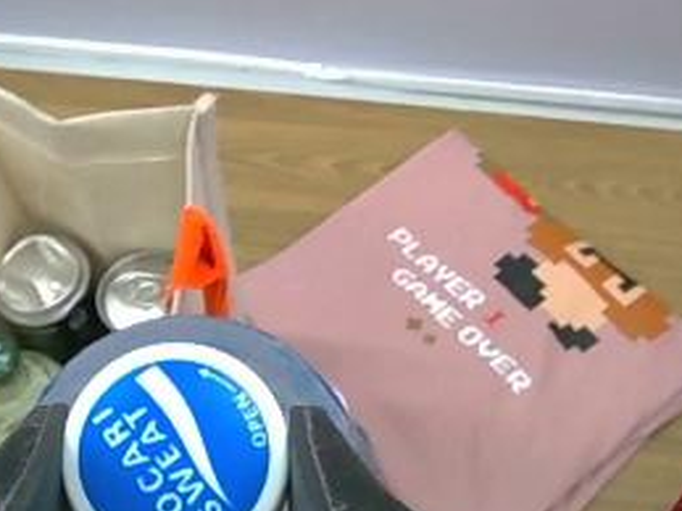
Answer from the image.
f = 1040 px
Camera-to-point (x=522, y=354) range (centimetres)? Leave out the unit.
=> 65.9
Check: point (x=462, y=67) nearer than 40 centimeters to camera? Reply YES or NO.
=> NO
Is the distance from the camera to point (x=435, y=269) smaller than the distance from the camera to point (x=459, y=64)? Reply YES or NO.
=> YES
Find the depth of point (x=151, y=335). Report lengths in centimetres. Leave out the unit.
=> 14.8
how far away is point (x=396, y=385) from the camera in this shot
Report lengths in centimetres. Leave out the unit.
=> 64.6
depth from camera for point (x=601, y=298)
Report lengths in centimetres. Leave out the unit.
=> 68.3
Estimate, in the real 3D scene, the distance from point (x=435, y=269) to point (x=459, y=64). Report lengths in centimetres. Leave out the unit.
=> 18.7
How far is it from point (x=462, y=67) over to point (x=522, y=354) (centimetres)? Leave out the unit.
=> 25.1
